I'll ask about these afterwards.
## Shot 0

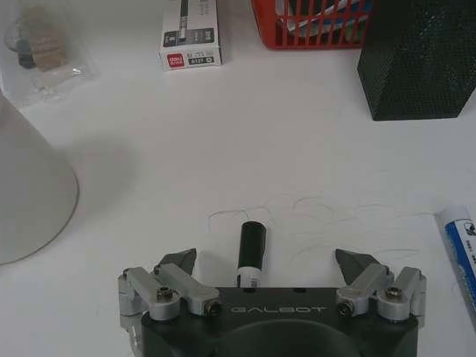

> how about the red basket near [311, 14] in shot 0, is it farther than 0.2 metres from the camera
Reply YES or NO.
YES
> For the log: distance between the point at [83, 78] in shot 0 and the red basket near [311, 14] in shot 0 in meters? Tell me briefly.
About 0.228 metres.
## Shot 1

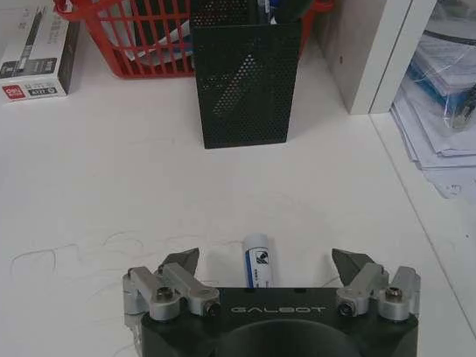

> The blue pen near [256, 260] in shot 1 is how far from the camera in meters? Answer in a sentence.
The depth is 0.215 metres.
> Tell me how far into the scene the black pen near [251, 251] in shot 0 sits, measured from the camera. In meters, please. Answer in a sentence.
It's 0.212 metres away.
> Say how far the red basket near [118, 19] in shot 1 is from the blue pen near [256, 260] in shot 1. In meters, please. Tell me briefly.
Estimated: 0.227 metres.
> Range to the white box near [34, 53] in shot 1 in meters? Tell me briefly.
0.343 metres, roughly.
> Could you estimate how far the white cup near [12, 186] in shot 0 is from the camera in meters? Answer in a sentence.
The white cup near [12, 186] in shot 0 sits about 0.202 metres away.
